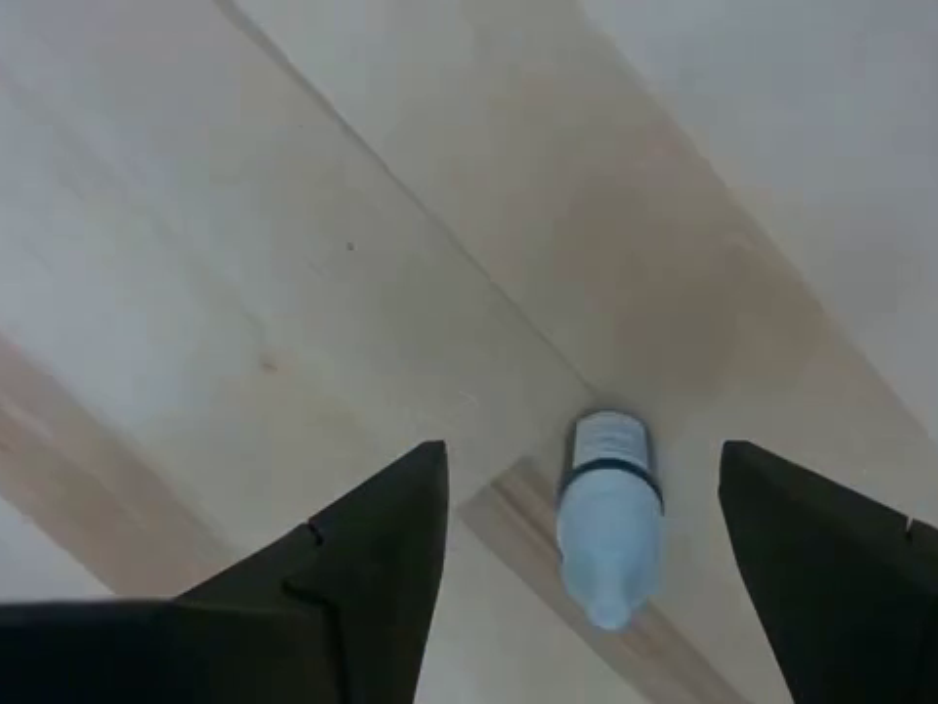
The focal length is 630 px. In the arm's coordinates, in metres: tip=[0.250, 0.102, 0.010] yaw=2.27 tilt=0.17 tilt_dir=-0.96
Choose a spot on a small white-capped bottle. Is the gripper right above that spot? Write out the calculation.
Small white-capped bottle: at (610, 487)
Spot straight below the gripper: (586, 451)
Error right in the image ≈ 0.005 m
Error up in the image ≈ -0.003 m
Image right, in the arm's axes = (cos(yaw), sin(yaw)) = (cos(2.27), sin(2.27)) = (-0.644, 0.765)
Image up, in the arm's axes = (-sin(yaw), cos(yaw)) = (-0.765, -0.644)
Move = error right × image right + error up × image up = 0.005 × (-0.644, 0.765) + (-0.003) × (-0.765, -0.644) = (-0.001, 0.006) m
Target = tip + move = (0.250, 0.102) + (-0.001, 0.006) = (0.249, 0.108) m
Length of the move = √((-0.001)² + 0.006²) = 0.006 m
Lined up (within 0.02 m)? 0.006 < 0.02, so yes
